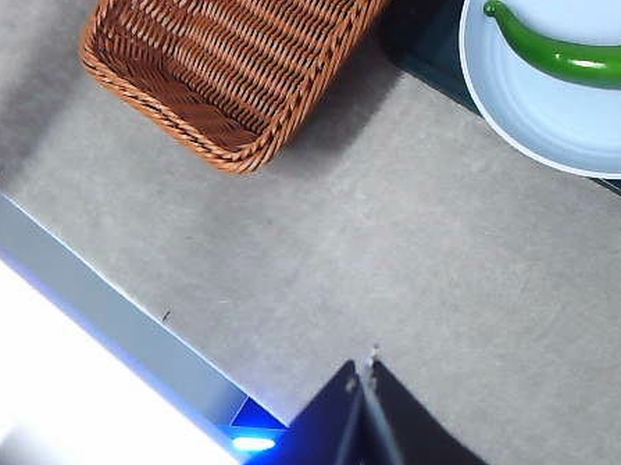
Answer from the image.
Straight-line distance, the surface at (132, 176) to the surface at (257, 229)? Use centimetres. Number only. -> 12
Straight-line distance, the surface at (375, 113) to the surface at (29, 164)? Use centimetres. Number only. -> 31
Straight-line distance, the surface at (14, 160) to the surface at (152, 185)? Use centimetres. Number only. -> 15
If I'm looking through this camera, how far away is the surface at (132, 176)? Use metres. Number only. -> 0.51
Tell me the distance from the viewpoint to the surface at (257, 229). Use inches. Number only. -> 18
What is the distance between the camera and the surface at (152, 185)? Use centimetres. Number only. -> 50
